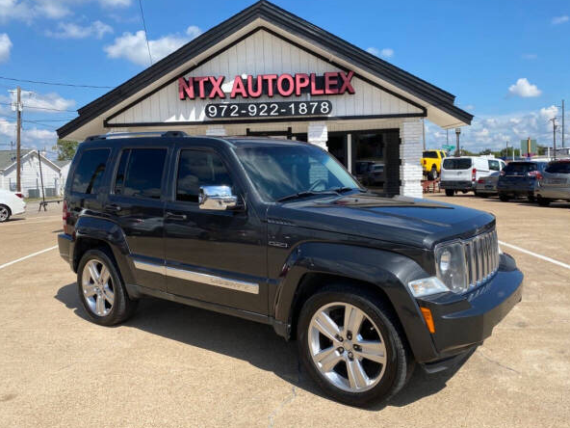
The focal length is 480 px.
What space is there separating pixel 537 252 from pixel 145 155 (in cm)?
672

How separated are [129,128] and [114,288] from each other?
10.4 meters

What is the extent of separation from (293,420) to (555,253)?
670 cm

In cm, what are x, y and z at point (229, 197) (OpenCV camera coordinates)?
(-42, -13, 364)

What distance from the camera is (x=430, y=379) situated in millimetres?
3633

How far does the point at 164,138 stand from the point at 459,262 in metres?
2.88

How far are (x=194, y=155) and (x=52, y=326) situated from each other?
2.49 m

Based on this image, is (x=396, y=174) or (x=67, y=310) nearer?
(x=67, y=310)

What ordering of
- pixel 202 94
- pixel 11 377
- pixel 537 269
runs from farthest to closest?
pixel 202 94 → pixel 537 269 → pixel 11 377

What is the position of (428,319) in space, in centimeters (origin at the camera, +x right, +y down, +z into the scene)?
(87, 64, 294)

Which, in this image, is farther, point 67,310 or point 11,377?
point 67,310

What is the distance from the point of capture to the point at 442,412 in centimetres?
315

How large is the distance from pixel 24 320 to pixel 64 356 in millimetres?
1410

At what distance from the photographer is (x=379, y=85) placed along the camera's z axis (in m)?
13.3

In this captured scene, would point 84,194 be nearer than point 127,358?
No

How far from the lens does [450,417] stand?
10.1ft

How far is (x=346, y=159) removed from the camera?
52.0ft

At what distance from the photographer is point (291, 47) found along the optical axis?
13.6 metres

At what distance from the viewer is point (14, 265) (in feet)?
28.0

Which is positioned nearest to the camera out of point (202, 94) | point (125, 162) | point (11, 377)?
point (11, 377)

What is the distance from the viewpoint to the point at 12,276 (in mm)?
7660

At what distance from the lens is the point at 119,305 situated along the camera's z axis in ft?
15.9

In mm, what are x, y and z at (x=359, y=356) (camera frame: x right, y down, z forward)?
(500, 951, 3246)
